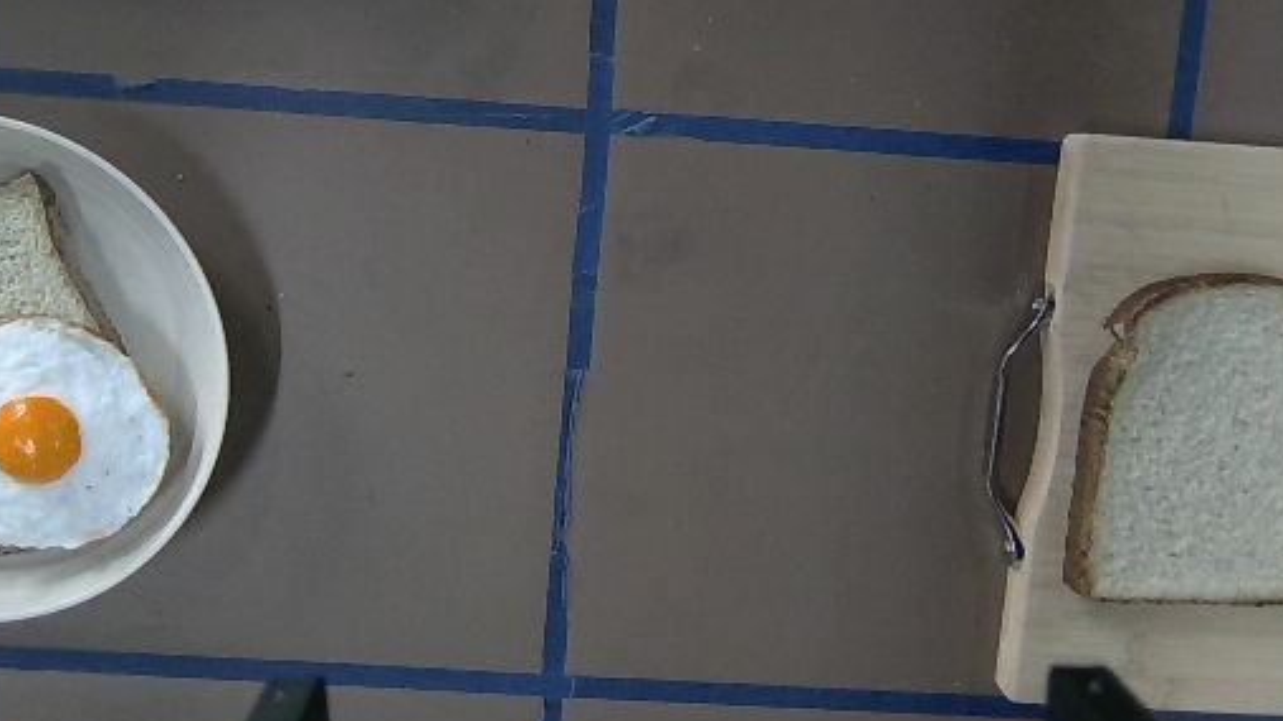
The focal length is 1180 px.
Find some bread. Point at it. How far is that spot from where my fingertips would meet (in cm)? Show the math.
Where the fingertips would meet: pixel (678, 696), depth ≈ 16.0 cm
Bread: pixel (1221, 398), depth ≈ 46.9 cm
Ahead = object depth - fingertip depth = 46.9 - 16.0 = 30.9 cm
Right of the fingertips ≈ 23.9 cm
Down from the fingertips ≈ -0.8 cm
Straight-line distance = √(ahead² + right² + down²) = √(30.9² + 23.9² + (-0.8)²) = 39.1 cm
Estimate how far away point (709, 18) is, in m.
0.47
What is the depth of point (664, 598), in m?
0.50
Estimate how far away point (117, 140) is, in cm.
46.5
